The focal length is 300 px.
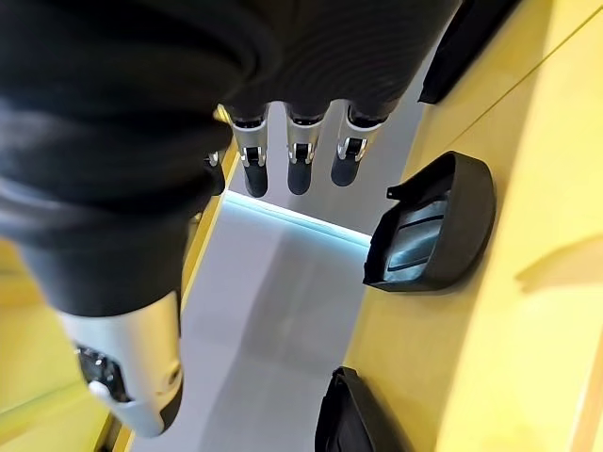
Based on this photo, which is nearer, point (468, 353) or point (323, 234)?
point (468, 353)

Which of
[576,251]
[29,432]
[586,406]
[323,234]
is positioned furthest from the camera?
[323,234]

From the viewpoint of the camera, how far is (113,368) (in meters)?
0.07

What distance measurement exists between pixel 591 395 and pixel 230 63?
0.601 ft

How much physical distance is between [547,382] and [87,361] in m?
0.19

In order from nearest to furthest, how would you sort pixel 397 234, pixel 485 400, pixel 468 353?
pixel 485 400, pixel 468 353, pixel 397 234

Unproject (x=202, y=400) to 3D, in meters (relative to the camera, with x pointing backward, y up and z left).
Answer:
(-0.772, -0.415, 0.220)

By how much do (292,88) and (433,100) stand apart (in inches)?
21.24

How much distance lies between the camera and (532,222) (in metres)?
0.20

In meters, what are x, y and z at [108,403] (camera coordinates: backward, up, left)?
(-0.073, -0.040, 0.044)

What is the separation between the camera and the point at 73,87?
0.135 feet

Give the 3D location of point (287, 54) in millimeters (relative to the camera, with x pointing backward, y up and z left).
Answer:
(-64, 40, 0)

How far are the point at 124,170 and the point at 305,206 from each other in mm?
804

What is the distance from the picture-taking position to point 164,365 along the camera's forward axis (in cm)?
7.3

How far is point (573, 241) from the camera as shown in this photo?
6.27 inches

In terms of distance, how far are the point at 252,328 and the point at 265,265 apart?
17.2 centimetres

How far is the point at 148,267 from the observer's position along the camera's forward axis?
6.0 cm

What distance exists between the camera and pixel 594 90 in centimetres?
17.9

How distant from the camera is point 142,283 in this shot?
0.202 feet

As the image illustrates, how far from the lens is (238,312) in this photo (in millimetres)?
805

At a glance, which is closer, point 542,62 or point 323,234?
point 542,62

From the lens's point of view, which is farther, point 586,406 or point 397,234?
point 397,234

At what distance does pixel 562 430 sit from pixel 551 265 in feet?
0.28
